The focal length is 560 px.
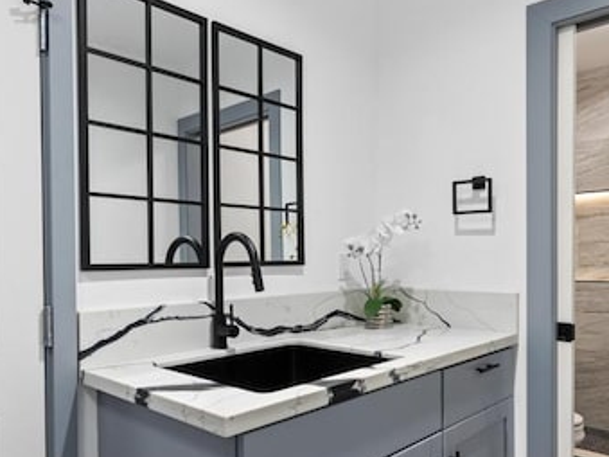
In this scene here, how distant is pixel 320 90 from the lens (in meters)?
2.26

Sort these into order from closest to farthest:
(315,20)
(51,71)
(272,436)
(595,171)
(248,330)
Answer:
1. (272,436)
2. (51,71)
3. (248,330)
4. (315,20)
5. (595,171)

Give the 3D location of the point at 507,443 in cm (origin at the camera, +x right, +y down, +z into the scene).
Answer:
(73, 77, 194)

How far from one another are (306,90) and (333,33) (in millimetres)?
311

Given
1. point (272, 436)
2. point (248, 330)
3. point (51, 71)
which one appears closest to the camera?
point (272, 436)

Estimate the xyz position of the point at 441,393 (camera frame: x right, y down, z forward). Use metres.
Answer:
(0.41, 0.49, 1.63)

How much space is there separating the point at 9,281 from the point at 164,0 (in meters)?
0.94

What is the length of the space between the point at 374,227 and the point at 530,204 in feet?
2.33

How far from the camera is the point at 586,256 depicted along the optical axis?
3.59 m

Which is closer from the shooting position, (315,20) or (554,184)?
(554,184)

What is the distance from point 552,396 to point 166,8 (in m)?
1.80

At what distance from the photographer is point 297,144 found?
2.16 m

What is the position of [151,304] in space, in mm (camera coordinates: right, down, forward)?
(-446, 228, 1672)

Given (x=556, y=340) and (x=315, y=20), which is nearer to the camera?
(x=556, y=340)

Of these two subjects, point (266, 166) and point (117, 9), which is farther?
point (266, 166)

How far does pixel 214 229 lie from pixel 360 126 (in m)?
0.90

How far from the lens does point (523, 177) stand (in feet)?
6.53

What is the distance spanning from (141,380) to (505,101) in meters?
1.57

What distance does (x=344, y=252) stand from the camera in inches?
91.1

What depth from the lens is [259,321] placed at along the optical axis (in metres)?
1.94

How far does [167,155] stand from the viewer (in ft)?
5.76

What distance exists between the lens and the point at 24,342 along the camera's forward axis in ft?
4.75

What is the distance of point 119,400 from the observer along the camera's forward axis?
1428mm
